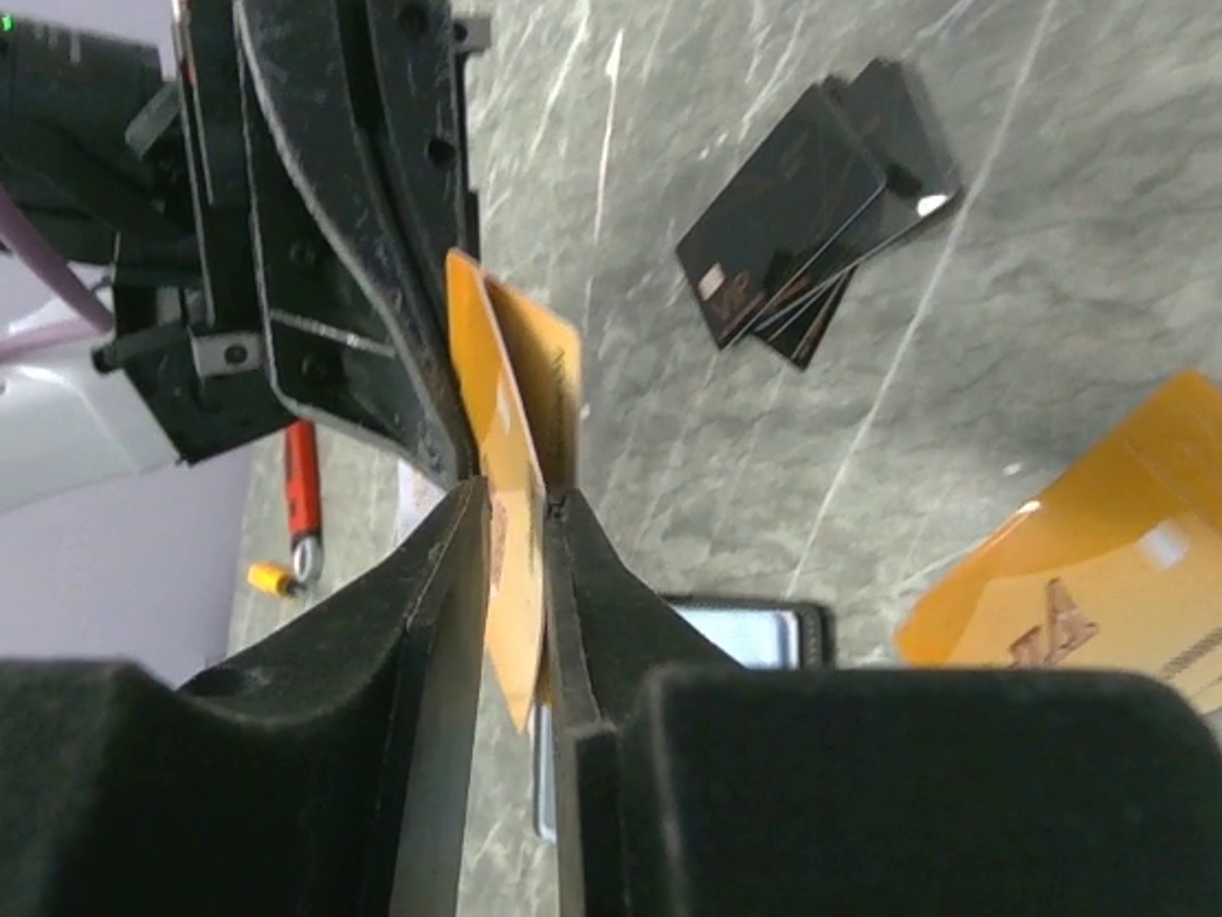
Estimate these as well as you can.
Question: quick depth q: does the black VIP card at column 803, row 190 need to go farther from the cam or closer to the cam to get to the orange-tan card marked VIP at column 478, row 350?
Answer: Closer.

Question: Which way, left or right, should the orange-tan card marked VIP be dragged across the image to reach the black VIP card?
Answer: Right.

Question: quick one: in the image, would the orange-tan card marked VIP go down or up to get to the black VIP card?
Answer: Up.

